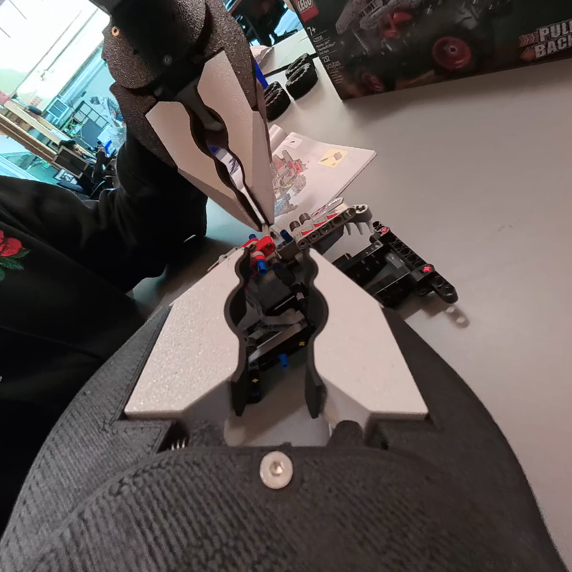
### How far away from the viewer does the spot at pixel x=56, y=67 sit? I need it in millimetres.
4325 millimetres

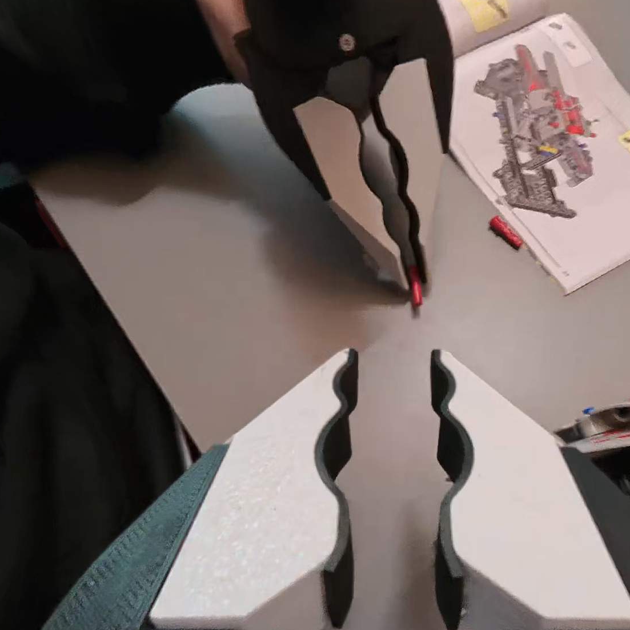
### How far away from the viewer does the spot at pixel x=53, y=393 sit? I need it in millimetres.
273 millimetres

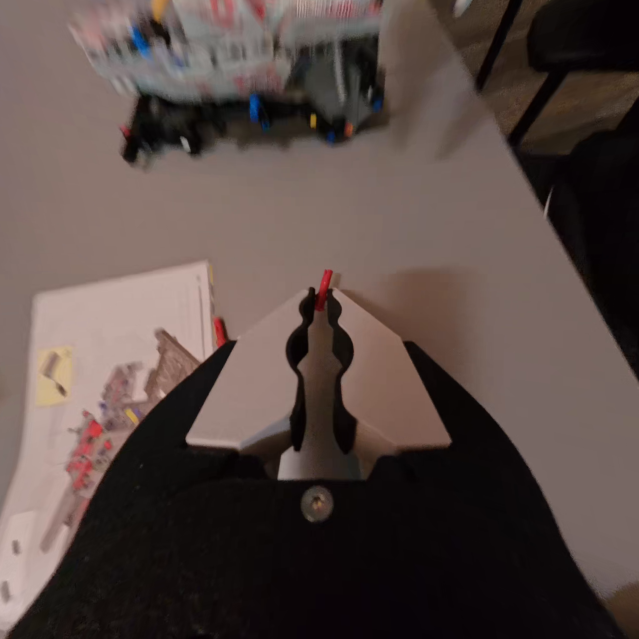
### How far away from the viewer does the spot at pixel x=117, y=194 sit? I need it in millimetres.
204 millimetres

